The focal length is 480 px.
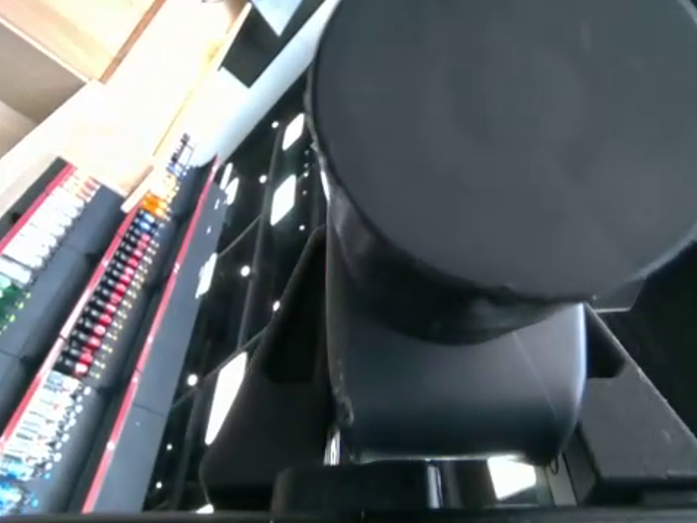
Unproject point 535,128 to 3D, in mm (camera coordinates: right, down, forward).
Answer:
(18, -13, 45)

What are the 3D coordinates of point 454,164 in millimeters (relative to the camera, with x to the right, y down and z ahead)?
(10, -9, 45)

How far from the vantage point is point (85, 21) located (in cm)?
93.2

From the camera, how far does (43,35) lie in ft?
3.07

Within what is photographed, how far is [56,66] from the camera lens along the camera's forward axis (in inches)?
37.57

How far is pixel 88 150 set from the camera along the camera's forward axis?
1.09 metres

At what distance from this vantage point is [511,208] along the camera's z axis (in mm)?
44

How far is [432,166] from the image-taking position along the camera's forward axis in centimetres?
4.5

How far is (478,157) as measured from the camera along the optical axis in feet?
0.15

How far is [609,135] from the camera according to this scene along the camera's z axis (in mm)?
44

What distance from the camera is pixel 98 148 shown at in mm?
1096
